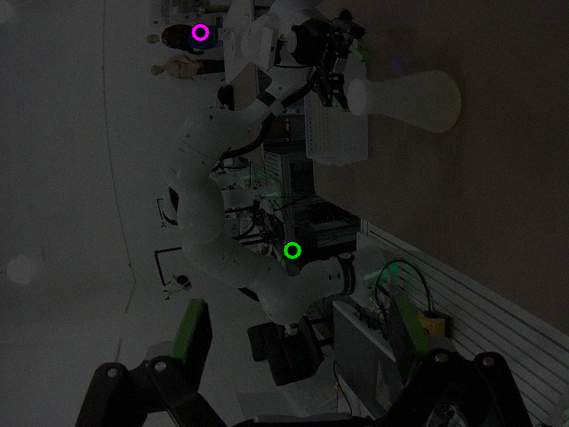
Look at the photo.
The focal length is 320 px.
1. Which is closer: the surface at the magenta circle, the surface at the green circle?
The surface at the green circle.
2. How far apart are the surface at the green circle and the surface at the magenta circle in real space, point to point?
Approx. 252 centimetres.
